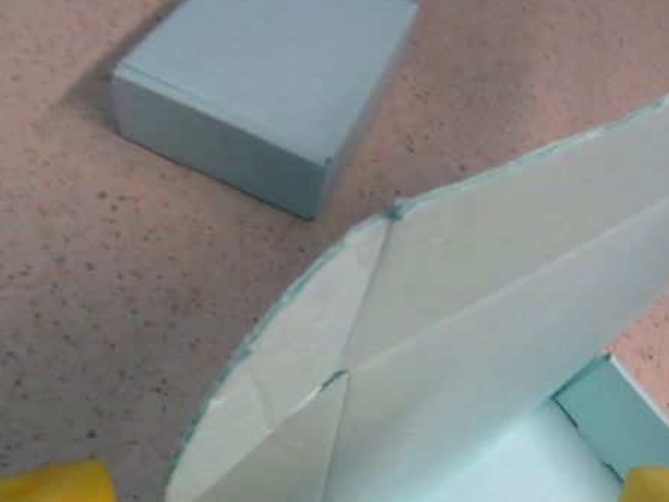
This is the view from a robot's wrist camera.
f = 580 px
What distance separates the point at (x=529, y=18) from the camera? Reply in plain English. The camera is 44.2 centimeters from the point at (x=529, y=18).
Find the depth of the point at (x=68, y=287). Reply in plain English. Around 23.8 centimeters.
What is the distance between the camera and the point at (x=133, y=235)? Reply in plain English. About 25.9 centimeters from the camera.
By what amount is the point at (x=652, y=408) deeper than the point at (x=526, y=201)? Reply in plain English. By about 12.9 centimeters.
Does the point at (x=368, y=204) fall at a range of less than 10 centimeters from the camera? No.
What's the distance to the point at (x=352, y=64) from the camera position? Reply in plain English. 29.4 centimeters, roughly.
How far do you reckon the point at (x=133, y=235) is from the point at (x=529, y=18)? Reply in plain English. It comes to 34.6 centimeters.
